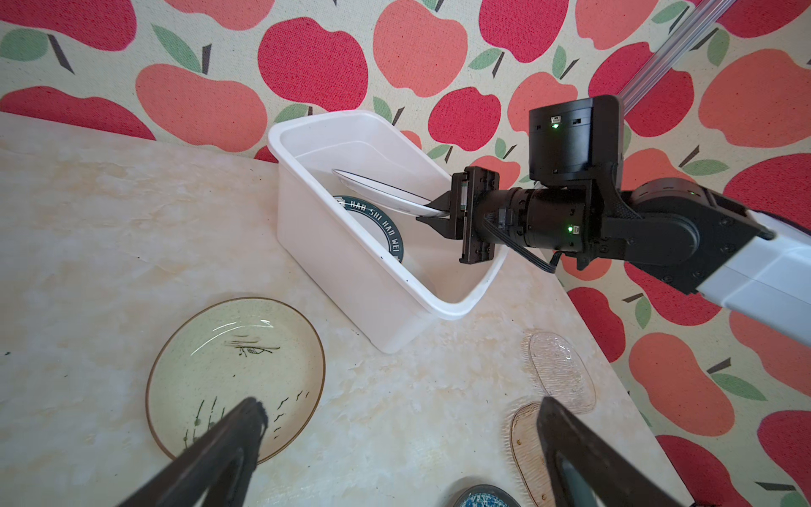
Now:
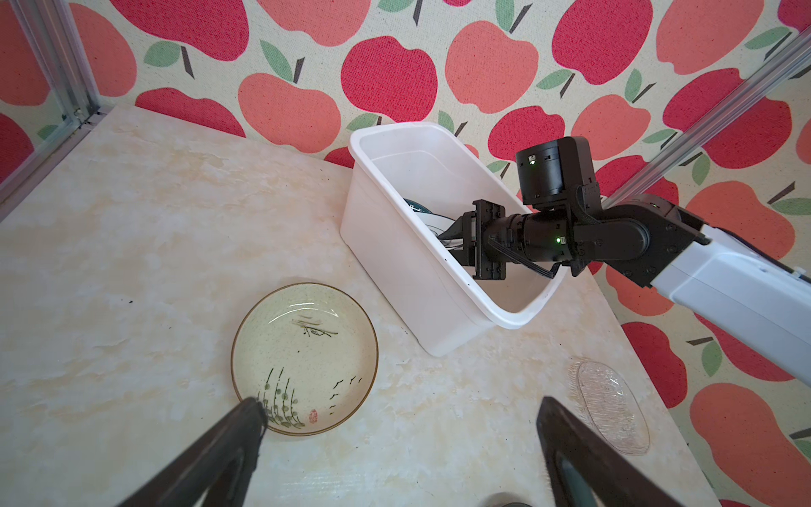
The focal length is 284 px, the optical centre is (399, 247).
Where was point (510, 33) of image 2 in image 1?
[435, 12]
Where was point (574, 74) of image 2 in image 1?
[504, 52]
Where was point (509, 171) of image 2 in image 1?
[453, 156]
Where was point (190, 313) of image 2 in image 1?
[93, 354]
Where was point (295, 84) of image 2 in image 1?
[206, 75]
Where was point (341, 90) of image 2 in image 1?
[262, 80]
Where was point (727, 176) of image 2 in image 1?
[646, 144]
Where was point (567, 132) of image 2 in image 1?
[503, 111]
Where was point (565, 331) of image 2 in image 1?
[517, 306]
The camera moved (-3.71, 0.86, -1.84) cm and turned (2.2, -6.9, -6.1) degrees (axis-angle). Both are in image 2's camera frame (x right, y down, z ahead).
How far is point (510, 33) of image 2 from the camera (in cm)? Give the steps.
In image 1: (435, 12)
Lens distortion: small, but non-square pixels can throw off triangulation
Estimated depth ≈ 50.5 cm
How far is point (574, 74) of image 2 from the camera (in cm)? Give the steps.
In image 1: (504, 52)
Lens distortion: small, but non-square pixels can throw off triangulation
Estimated depth ≈ 56.8 cm
